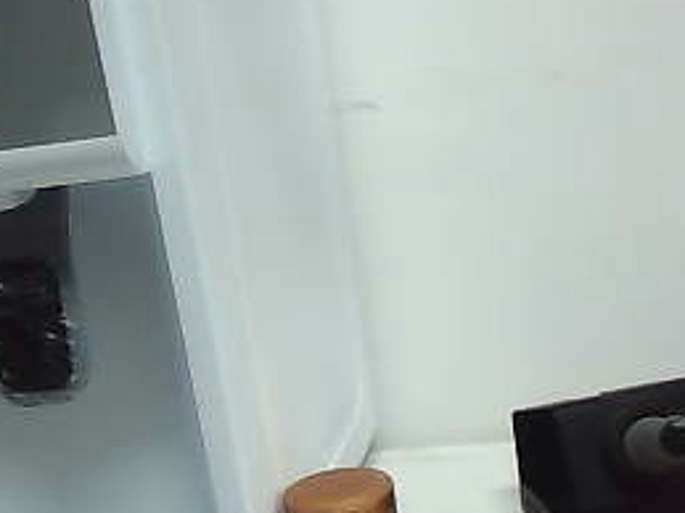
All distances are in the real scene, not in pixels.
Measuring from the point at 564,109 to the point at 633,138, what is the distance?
1.47 inches

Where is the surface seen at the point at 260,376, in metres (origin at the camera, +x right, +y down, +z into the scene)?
(-0.032, 0.047, 0.469)

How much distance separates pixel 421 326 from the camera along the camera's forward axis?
26.27 inches

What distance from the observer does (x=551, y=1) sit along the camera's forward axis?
2.007ft

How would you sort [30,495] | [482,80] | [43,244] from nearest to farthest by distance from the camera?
[43,244] → [30,495] → [482,80]

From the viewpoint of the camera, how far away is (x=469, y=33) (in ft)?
2.042

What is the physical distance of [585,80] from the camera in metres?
0.619

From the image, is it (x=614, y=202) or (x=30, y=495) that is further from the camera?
(x=614, y=202)

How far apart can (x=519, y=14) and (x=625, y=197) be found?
107mm

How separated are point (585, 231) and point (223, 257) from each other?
0.860ft

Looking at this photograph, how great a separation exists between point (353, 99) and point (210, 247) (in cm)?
23.6

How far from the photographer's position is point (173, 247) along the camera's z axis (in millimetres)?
414

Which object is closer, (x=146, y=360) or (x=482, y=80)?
(x=146, y=360)

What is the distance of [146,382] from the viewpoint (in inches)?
18.74

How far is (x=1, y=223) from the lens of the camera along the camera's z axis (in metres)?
0.432

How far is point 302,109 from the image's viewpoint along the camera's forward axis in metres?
0.571

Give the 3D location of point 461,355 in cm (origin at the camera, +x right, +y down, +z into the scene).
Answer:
(6.6, 5.5, 66.8)

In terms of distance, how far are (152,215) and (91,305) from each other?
0.048 m

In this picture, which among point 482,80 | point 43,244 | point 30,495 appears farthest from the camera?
point 482,80

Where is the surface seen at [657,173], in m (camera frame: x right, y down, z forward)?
(0.159, -0.041, 0.624)

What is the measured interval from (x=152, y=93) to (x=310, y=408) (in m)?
0.189

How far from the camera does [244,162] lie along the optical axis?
18.69 inches

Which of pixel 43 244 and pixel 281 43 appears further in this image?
pixel 281 43
